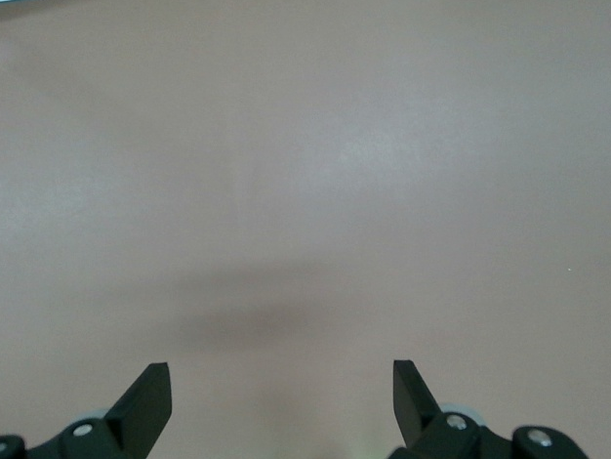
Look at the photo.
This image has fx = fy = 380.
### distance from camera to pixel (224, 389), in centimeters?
About 67.7 centimeters.

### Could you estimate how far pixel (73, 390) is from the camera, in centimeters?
About 68.0 centimeters.

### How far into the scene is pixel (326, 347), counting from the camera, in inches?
About 26.2 inches.

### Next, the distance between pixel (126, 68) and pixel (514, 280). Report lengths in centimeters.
About 77.2 centimeters.

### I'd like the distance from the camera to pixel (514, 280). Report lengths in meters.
About 0.645 meters.

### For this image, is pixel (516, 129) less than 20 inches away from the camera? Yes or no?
No.

